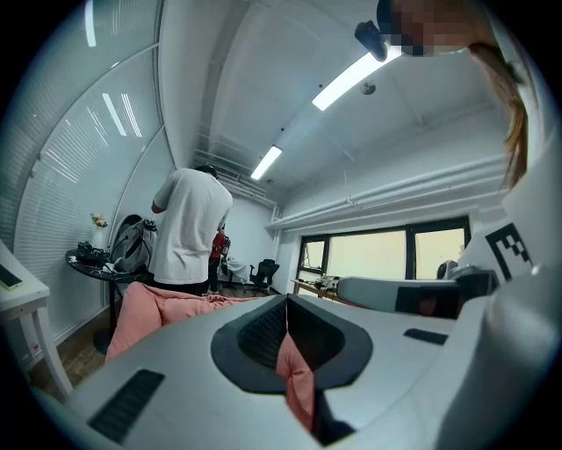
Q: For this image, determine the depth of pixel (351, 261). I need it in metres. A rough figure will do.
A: 2.3m
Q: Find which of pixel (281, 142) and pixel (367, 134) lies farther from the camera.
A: pixel (281, 142)
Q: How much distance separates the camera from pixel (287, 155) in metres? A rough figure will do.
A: 2.7m
